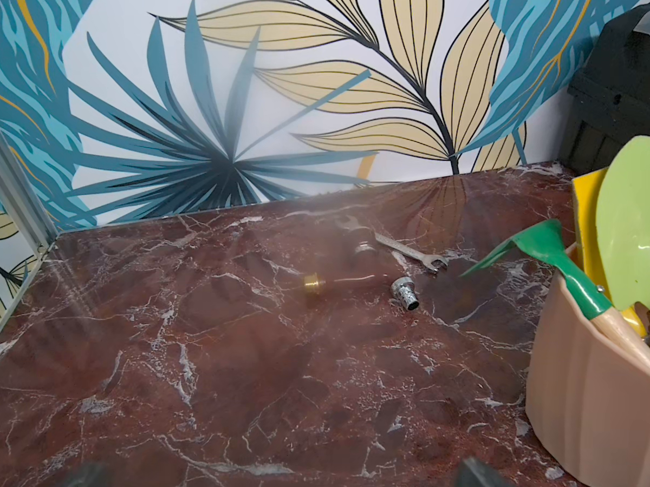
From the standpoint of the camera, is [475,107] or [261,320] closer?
[261,320]

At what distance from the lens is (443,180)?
22.80 inches

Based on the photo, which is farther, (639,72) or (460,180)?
(460,180)

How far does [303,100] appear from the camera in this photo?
519mm

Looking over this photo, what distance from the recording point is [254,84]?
495 mm

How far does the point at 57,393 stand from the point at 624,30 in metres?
0.716

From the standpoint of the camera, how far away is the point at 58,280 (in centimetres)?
42.7

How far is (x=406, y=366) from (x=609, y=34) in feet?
1.511

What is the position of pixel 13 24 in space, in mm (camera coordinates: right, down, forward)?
(-367, -242, 400)

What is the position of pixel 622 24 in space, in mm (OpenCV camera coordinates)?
(340, -236, 488)

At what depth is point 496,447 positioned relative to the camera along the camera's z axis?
27.9 centimetres

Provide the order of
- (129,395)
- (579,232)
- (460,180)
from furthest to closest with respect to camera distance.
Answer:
(460,180) > (129,395) > (579,232)

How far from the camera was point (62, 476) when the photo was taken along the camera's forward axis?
0.252 meters

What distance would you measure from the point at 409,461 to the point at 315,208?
34.2 centimetres

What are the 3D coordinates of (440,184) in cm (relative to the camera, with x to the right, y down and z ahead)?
(16.5, -7.9, 57.2)

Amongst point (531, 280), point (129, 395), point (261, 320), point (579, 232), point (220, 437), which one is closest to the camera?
point (579, 232)

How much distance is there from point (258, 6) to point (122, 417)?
449 millimetres

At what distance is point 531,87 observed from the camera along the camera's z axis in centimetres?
58.1

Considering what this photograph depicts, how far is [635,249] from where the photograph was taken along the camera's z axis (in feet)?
0.852

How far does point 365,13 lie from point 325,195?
221 millimetres

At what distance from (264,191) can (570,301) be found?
442 mm

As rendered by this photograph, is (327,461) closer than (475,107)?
Yes

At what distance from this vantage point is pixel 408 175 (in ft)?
2.016
